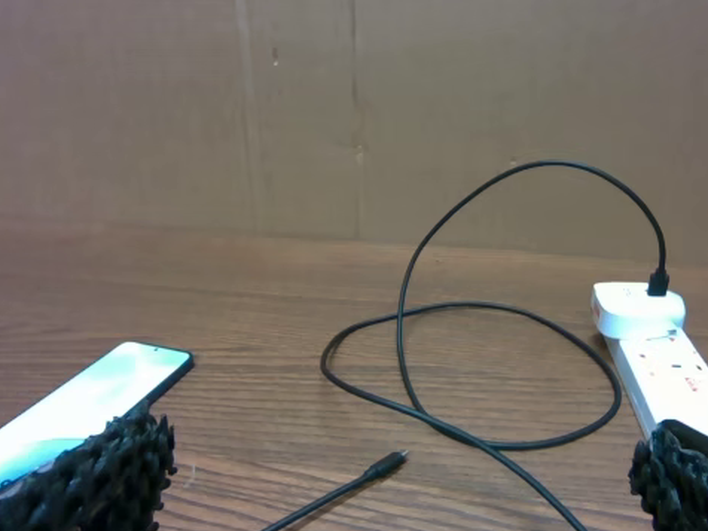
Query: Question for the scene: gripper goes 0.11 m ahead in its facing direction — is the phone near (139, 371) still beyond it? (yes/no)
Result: Yes.
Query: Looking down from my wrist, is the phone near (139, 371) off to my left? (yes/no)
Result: Yes.
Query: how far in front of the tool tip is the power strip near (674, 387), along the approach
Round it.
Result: Approximately 0.21 m.
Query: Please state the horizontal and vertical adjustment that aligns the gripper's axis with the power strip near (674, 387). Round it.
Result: Right 0.18 m / down 0.15 m.
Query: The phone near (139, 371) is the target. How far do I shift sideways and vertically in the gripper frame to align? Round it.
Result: Left 0.22 m / down 0.16 m.
